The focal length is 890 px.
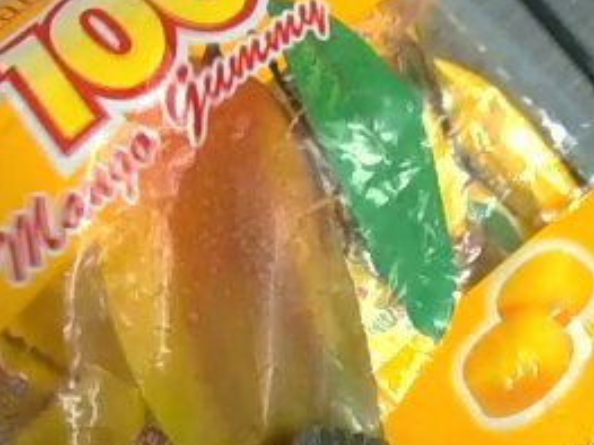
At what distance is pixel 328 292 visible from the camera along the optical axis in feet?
0.47

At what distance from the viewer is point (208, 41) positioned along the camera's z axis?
150 millimetres

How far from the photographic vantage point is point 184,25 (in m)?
0.15

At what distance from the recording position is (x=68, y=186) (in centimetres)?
14.2

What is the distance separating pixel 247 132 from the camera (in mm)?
149

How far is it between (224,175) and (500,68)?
0.05m

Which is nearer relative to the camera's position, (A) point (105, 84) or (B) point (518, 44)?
(A) point (105, 84)

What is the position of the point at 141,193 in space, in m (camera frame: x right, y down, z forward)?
(-0.025, -0.004, 0.146)

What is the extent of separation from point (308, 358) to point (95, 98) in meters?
0.05

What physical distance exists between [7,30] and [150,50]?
0.03m

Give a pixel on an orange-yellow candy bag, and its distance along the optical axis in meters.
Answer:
(204, 245), 0.147 meters

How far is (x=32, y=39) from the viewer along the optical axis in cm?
15.1

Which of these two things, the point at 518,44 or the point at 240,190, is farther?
the point at 518,44

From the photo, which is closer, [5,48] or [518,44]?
[5,48]

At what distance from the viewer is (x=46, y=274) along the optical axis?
0.14 metres

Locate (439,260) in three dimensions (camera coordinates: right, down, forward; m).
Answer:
(0.025, 0.007, 0.152)

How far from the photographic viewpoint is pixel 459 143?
0.512 feet

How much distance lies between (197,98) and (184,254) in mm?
25
